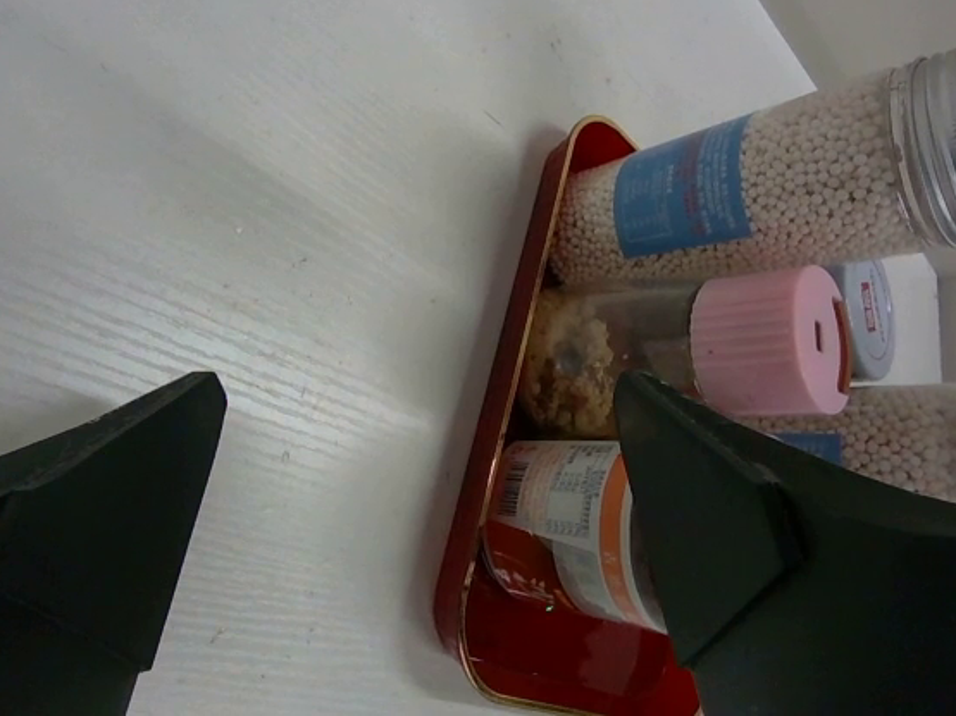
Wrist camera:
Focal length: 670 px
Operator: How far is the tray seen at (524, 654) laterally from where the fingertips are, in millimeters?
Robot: 38 mm to the right.
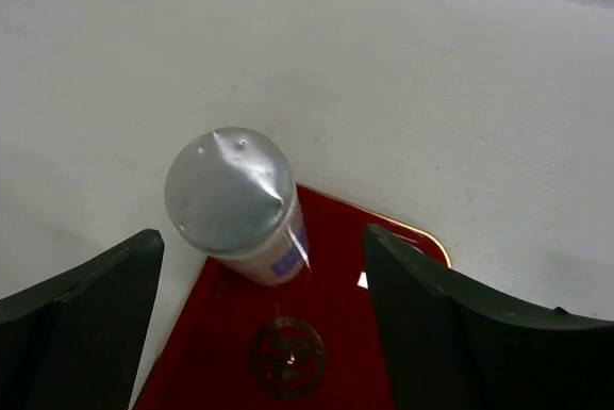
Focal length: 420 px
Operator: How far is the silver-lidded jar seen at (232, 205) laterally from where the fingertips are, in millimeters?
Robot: 13 mm to the left.
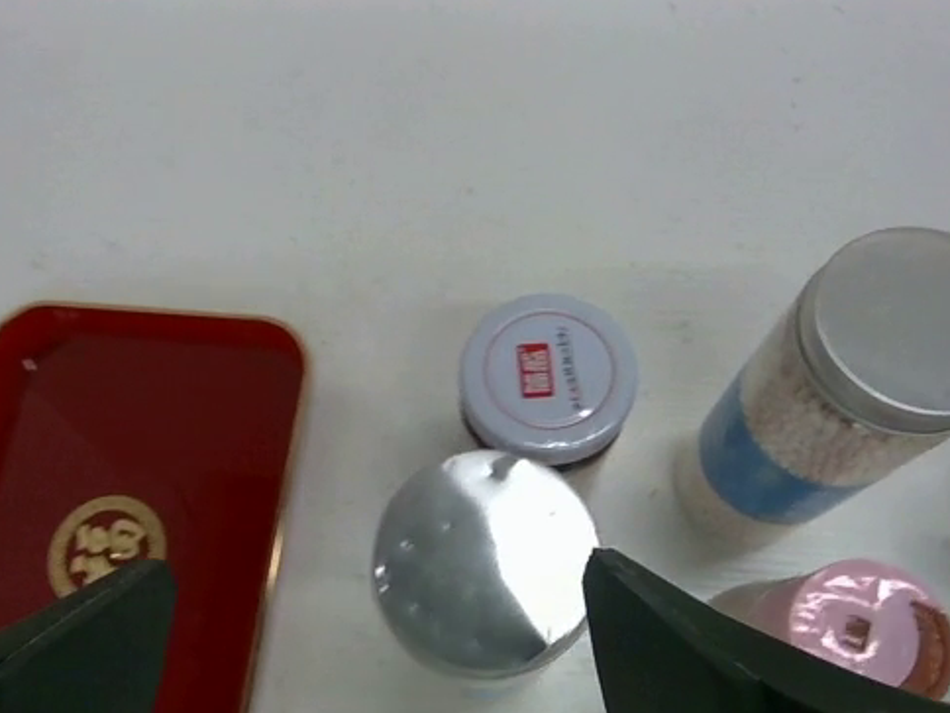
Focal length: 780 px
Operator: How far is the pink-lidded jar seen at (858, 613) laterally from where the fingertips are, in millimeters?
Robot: 137 mm to the right.
